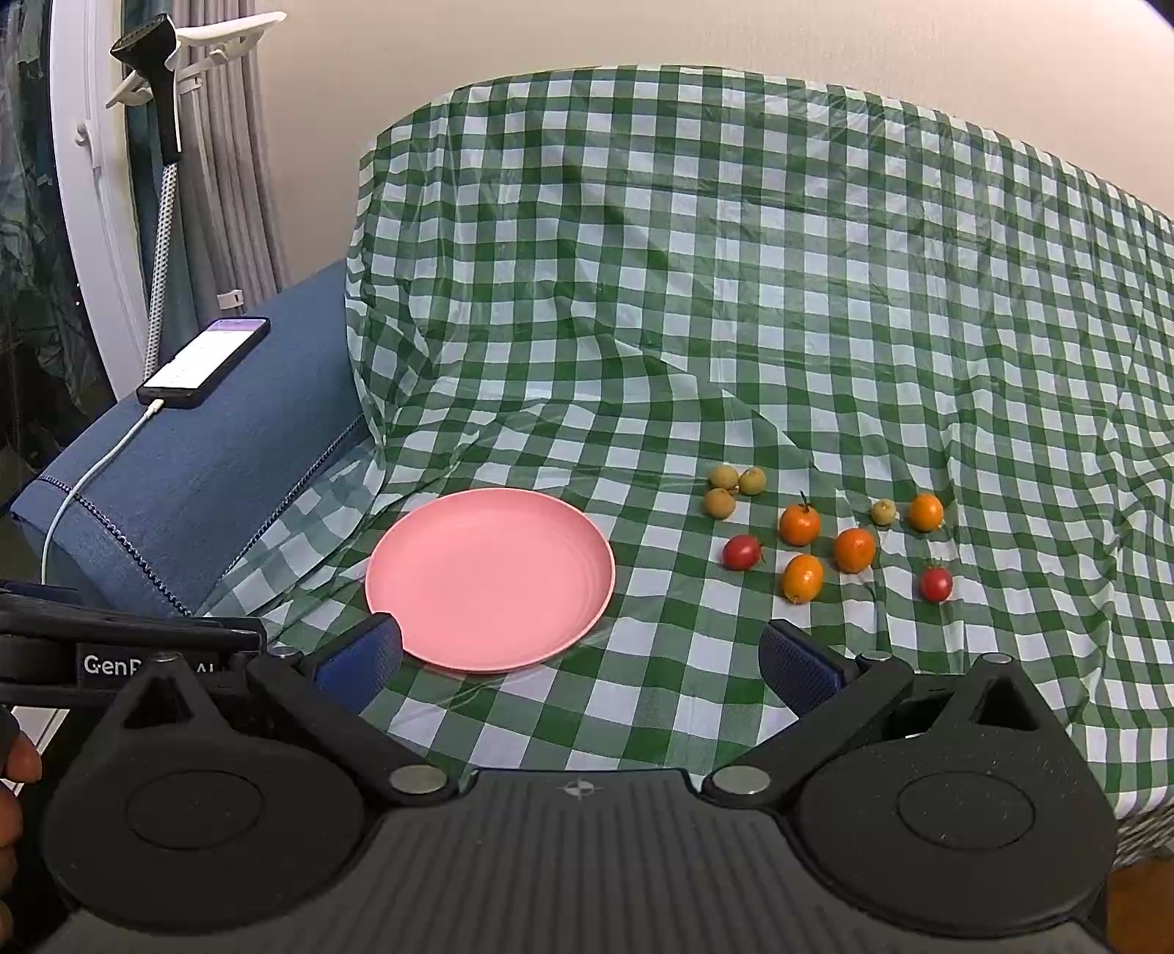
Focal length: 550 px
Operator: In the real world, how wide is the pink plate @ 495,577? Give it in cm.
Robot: Around 19.4 cm
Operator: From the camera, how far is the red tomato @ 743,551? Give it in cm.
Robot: Around 44.4 cm
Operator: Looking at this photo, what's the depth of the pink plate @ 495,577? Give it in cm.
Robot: Around 43.7 cm
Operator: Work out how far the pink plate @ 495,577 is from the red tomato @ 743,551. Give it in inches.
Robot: Around 8.1 in
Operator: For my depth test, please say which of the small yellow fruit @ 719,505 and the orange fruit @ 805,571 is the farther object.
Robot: The small yellow fruit
